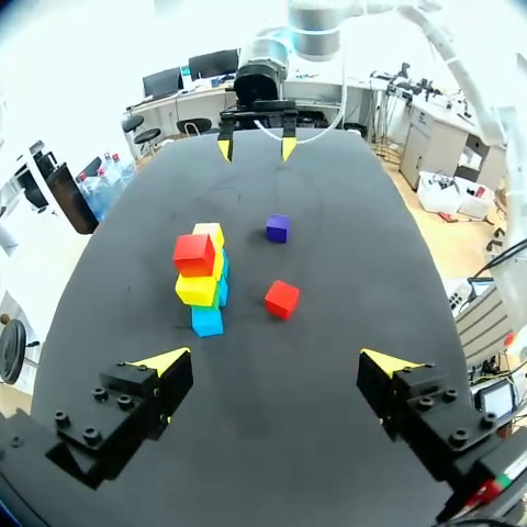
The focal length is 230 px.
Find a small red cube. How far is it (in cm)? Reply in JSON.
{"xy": [281, 296], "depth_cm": 26.6}
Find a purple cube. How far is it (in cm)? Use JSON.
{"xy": [279, 224], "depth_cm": 33.9}
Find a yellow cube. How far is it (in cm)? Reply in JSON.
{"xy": [195, 290], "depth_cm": 20.7}
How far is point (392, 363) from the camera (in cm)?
8.4
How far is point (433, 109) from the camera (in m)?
1.285
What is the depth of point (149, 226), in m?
0.402
